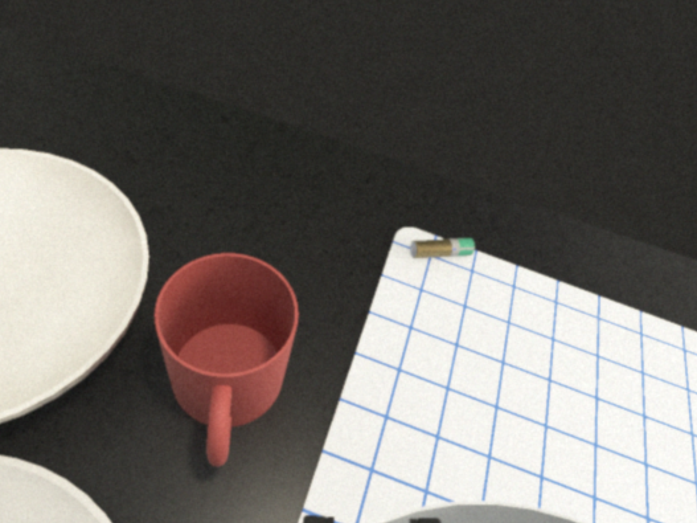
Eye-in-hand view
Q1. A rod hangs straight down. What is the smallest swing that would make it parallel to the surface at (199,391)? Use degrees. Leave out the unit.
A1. 1

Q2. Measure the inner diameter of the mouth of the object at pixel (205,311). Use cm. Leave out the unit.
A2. 7

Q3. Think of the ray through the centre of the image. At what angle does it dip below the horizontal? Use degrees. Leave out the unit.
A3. 53

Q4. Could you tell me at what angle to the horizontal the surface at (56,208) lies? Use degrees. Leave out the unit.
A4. 42

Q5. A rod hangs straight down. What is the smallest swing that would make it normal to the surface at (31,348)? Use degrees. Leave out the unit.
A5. 2

